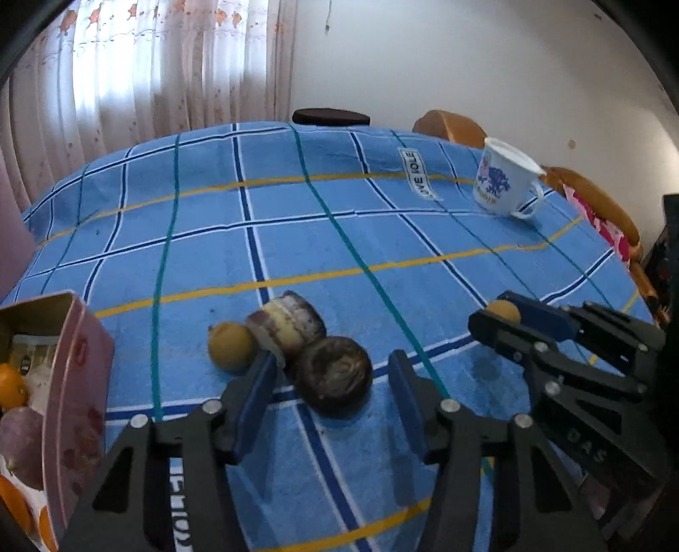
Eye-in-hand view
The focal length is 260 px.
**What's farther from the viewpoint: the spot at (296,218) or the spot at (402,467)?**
the spot at (296,218)

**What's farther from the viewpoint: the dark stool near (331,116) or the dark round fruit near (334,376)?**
the dark stool

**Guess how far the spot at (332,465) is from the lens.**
about 101 mm

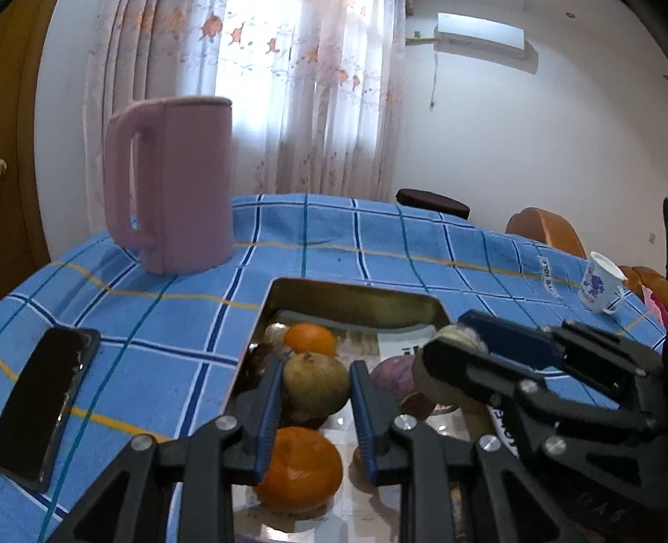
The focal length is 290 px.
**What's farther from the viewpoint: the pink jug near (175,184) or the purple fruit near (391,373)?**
the pink jug

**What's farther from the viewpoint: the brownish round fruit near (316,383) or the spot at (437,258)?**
the spot at (437,258)

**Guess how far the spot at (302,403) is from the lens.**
about 100 mm

